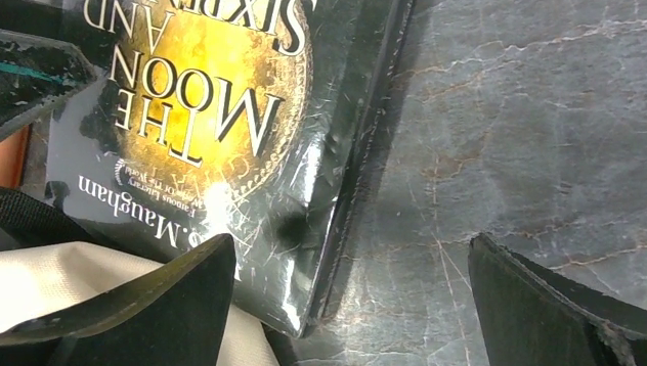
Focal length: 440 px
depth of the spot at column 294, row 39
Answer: 153 mm
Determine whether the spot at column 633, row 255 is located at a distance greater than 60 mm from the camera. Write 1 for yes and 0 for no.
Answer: 1
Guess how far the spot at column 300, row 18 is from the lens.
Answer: 151 mm
